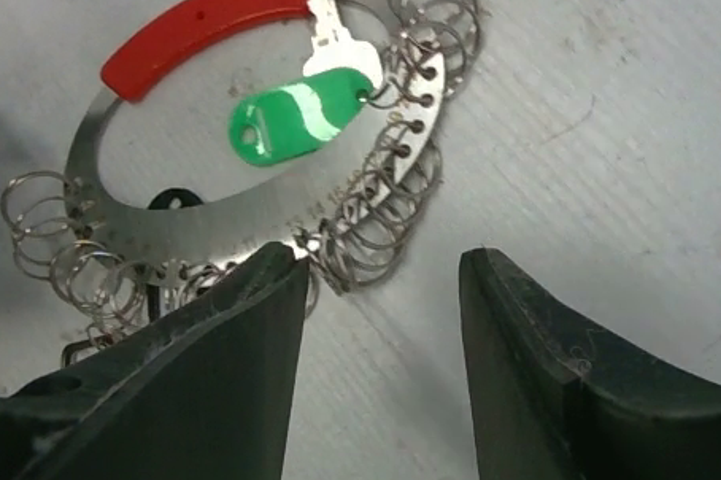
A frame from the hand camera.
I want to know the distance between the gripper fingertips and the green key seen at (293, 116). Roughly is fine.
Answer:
8 centimetres from the fingertips.
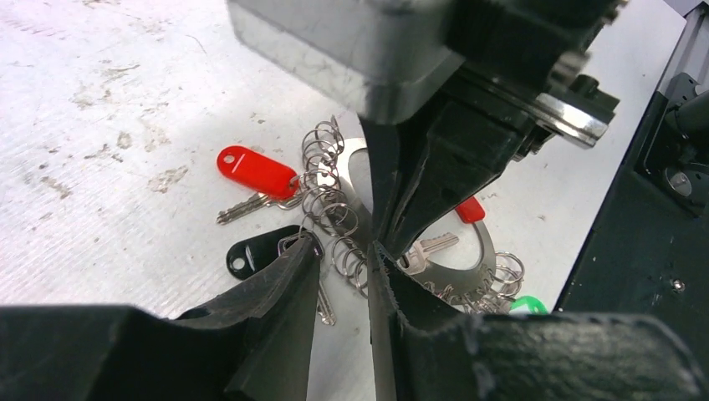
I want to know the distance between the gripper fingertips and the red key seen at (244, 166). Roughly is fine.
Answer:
9 centimetres from the fingertips.
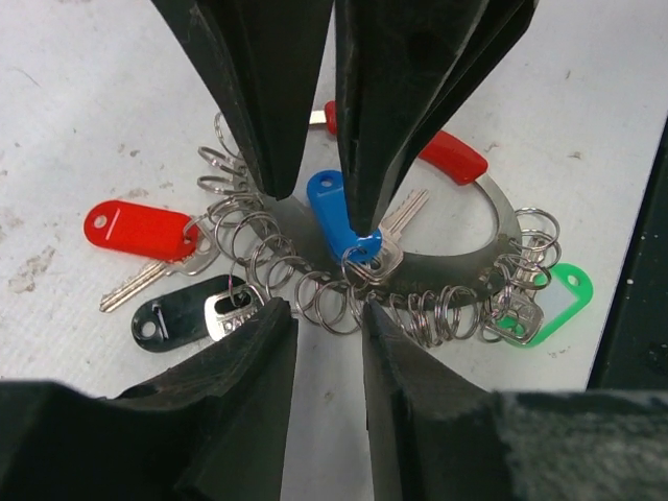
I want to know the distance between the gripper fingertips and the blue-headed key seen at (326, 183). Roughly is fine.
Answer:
7 centimetres from the fingertips.
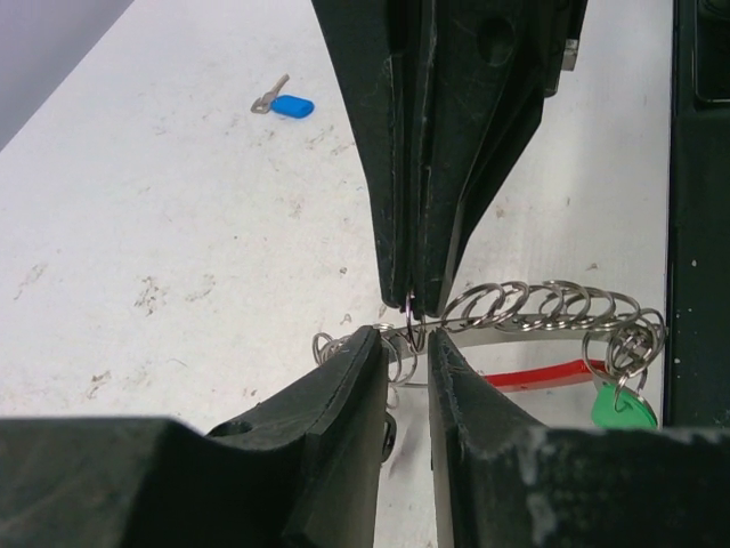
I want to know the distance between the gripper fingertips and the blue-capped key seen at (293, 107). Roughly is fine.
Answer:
36 centimetres from the fingertips.
